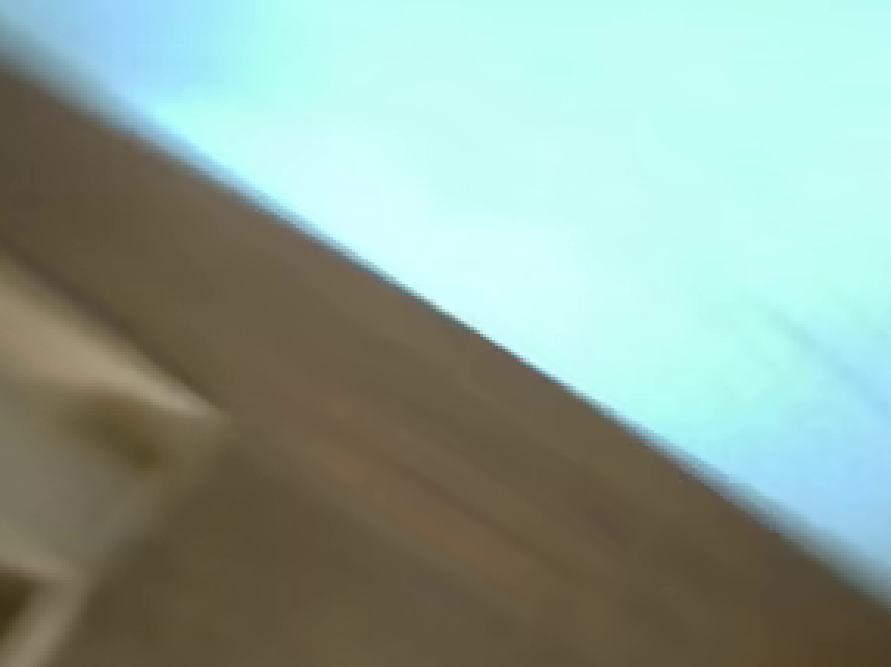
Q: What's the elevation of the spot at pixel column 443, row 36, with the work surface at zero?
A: 169 mm.
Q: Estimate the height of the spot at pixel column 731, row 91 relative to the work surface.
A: 230 mm.
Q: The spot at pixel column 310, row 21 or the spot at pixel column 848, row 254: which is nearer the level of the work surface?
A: The spot at pixel column 310, row 21.
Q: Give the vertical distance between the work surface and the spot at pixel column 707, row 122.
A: 211 mm.
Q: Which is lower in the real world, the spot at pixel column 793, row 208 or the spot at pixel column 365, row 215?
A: The spot at pixel column 365, row 215.
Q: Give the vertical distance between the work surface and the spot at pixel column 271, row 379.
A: 0 mm.
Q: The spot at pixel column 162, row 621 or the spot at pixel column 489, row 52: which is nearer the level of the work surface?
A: The spot at pixel column 162, row 621.
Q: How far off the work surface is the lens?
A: 493 mm.
